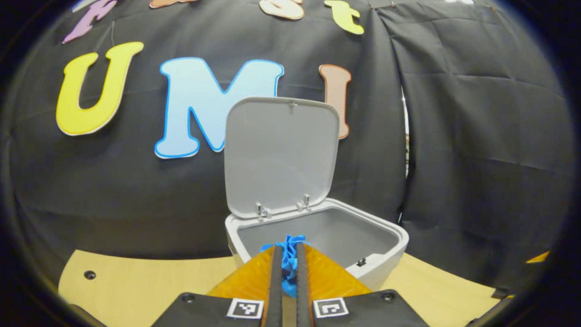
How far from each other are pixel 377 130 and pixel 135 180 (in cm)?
88.4

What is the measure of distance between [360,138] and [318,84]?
29.3cm

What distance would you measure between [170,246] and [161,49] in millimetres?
684

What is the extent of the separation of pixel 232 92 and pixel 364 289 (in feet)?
1.833

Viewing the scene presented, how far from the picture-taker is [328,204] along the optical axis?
0.342 meters

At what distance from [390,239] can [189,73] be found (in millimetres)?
617

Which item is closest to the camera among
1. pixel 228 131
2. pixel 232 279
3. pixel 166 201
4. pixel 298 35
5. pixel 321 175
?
pixel 232 279

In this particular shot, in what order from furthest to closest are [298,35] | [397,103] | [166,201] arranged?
[397,103]
[298,35]
[166,201]

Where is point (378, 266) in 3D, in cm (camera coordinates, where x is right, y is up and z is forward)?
(9.4, -12.2, 16.3)

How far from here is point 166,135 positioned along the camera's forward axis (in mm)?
433

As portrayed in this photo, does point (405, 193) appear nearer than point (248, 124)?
No

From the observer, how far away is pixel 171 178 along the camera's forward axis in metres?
0.460

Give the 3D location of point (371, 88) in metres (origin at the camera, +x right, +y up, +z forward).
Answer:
(0.361, 0.379, 0.753)

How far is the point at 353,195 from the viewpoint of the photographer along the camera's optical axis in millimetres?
760

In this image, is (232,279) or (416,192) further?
(416,192)

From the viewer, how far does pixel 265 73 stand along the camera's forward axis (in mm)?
539

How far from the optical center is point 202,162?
1.628 ft

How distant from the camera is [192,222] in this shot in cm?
50.1

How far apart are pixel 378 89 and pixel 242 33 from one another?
0.618 meters

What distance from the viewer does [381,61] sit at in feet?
2.438

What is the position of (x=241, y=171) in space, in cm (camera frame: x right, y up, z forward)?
(-7.0, -1.3, 26.9)

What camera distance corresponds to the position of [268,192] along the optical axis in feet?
0.982

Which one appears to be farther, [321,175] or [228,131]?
[321,175]
